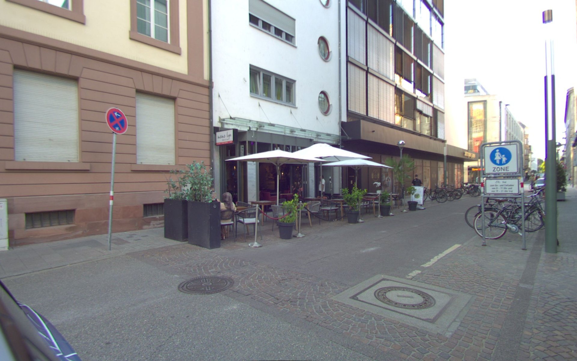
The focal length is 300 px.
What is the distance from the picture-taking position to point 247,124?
475 inches

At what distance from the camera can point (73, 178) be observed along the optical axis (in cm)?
769

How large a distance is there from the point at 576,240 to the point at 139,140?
11.6m

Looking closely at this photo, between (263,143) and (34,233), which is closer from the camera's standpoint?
(34,233)

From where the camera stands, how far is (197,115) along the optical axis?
10321 millimetres

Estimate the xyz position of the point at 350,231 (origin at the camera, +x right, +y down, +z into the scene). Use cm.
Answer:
(200, 152, 899)

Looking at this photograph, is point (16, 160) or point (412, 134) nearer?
point (16, 160)

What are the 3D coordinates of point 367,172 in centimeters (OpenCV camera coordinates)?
(521, -40, 1885)

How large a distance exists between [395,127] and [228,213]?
754 inches

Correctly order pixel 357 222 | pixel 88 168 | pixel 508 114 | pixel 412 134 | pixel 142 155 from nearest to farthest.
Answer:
1. pixel 88 168
2. pixel 142 155
3. pixel 357 222
4. pixel 412 134
5. pixel 508 114

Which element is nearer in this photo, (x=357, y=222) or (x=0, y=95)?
(x=0, y=95)

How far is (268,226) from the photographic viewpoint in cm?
998

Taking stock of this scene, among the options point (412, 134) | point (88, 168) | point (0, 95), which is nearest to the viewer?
point (0, 95)

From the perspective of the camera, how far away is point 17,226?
6871 mm

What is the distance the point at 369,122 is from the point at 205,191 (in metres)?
15.9

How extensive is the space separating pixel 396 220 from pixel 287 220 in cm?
556

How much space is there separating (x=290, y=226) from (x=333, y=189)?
32.5 feet

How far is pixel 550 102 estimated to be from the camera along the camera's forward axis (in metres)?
5.56

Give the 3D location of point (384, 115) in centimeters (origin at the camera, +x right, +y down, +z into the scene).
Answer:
(702, -438, 2100)

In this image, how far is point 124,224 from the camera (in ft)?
28.0

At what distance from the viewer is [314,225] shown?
990 cm

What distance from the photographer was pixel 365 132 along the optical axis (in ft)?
54.4

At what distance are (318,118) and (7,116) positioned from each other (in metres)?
12.0
